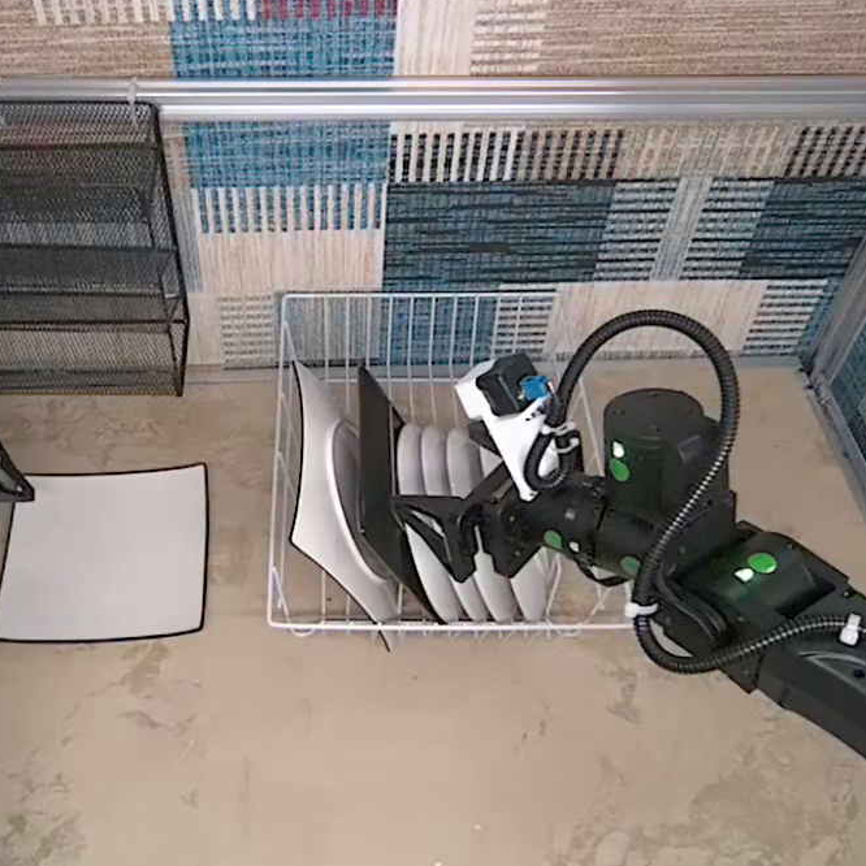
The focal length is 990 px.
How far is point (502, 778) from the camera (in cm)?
90.2
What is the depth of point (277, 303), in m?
1.191
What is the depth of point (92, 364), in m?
1.251
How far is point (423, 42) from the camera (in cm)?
93.9
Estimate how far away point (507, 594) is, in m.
0.889
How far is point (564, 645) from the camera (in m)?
0.981
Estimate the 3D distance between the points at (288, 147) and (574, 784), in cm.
68.9
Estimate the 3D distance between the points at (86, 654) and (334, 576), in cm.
29.8
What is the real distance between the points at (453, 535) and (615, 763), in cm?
38.9
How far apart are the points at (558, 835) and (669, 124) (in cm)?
71.5
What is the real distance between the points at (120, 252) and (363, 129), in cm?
31.3
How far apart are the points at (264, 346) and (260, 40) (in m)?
0.402
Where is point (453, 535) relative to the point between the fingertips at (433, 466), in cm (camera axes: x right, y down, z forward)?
0.2, 4.6, -9.3
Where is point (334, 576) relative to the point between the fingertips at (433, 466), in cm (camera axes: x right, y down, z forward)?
-7.4, 9.5, 9.6
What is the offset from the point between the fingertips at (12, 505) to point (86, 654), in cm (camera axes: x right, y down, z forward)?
7.3, 15.0, 0.3
